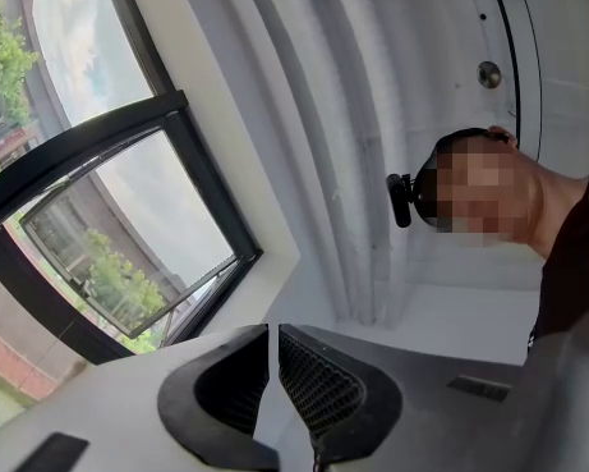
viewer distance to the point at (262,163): 0.733 m
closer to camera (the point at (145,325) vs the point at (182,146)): the point at (182,146)
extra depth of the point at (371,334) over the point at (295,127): 0.722 m
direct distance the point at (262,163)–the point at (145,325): 1.039 m
